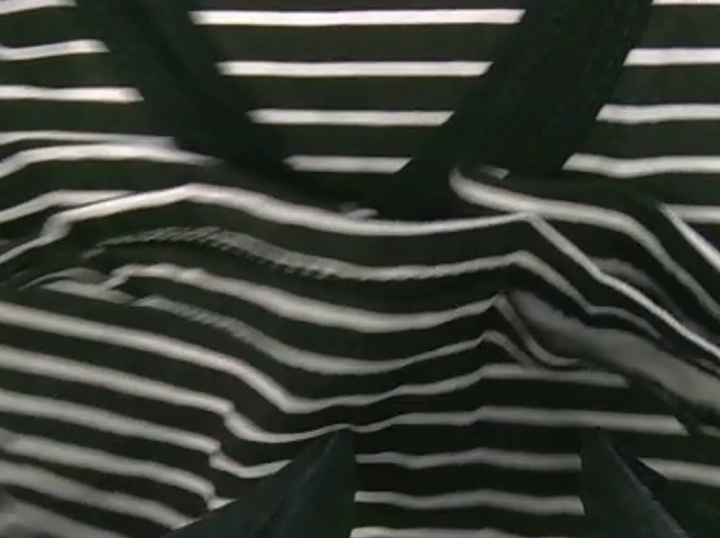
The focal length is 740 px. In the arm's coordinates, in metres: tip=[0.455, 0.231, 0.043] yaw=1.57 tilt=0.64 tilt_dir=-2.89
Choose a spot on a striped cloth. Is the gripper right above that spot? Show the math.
Striped cloth: pixel (156, 322)
Spot straight below the gripper: (473, 436)
Offset right in the picture ≈ -0.070 m
Offset up in the picture ≈ 0.023 m
Picture right, in the arm's axes = (cos(yaw), sin(yaw)) = (cos(1.57), sin(1.57)) = (0.001, 1.000)
Picture up, in the arm's axes = (-sin(yaw), cos(yaw)) = (-1.000, 0.001)
Move = offset right × picture right + offset up × picture up = -0.070 × (0.001, 1.000) + 0.023 × (-1.000, 0.001) = (-0.023, -0.070) m
Target = tip + move = (0.455, 0.231) + (-0.023, -0.070) = (0.432, 0.161) m
Distance to move = √((-0.023)² + (-0.070)²) = 0.074 m
Lined up (within 0.02 m)? 0.074 ≥ 0.02, so no
